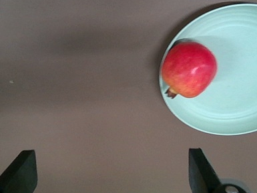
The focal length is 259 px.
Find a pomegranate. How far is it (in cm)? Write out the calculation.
Position in the image: (189, 69)
Edge pixels: (187, 97), (191, 42)
Size in pixels = √((191 - 187)² + (97 - 42)²) = 55 px
Actual size ≈ 7.7 cm
Depth = focal length · actual size / size in pixels = 259 · 7.7 / 55 = 36.3 cm
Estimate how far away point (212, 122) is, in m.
0.440
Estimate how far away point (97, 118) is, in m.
0.478
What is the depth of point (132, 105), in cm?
45.9
